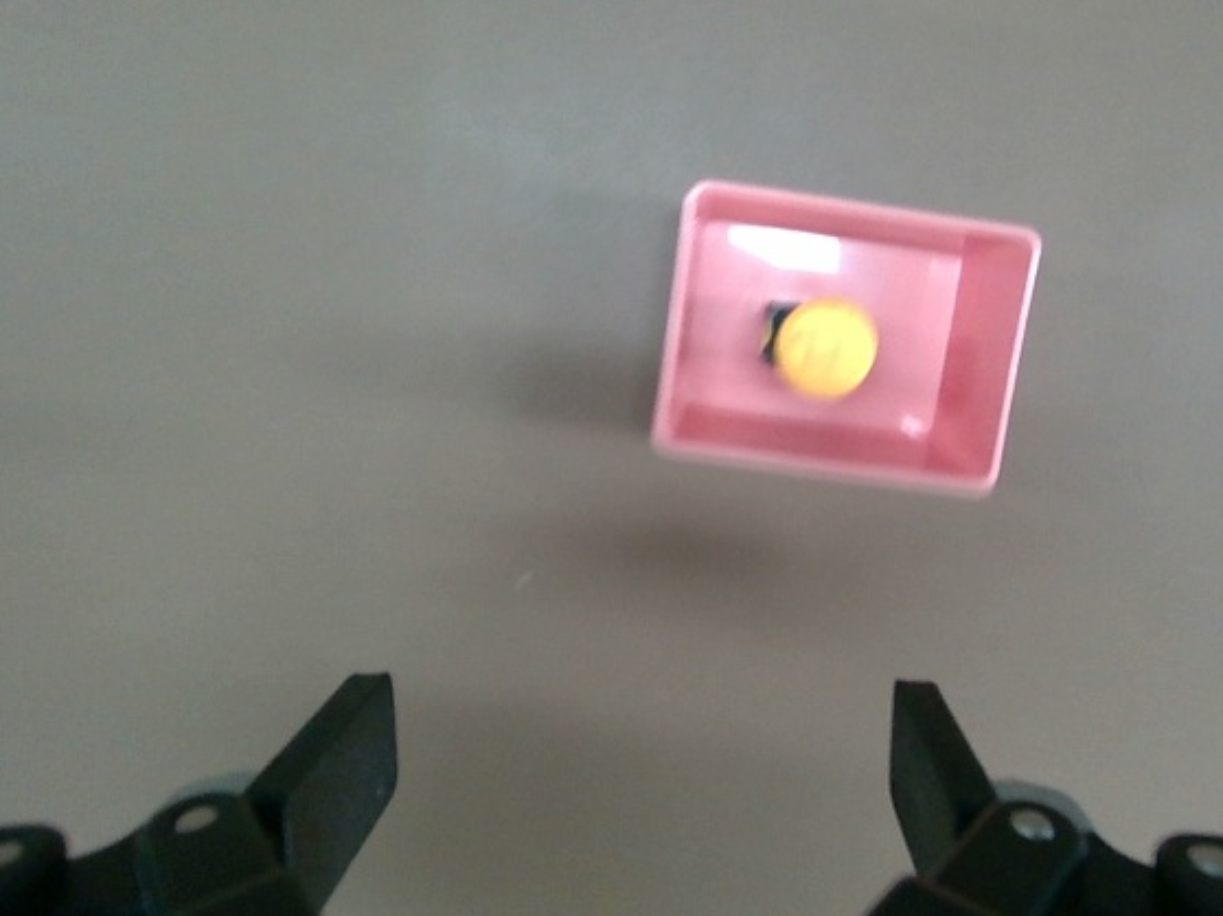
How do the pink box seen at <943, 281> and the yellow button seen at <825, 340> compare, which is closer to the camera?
The yellow button
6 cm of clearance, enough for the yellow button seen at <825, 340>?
Yes
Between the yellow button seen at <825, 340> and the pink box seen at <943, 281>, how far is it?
Around 11.8 cm
